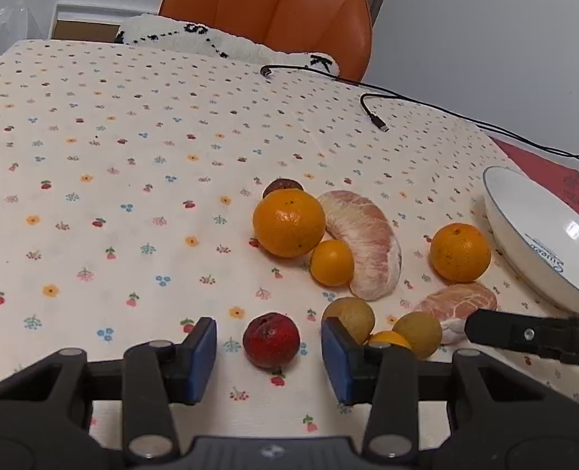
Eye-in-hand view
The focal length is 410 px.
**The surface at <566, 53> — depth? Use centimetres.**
86.2 cm

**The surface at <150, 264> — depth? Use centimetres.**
19.5 cm

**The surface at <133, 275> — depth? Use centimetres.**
18.6 cm

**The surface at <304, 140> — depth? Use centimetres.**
36.2 cm

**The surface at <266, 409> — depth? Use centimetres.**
15.7 cm

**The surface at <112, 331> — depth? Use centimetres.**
15.9 cm

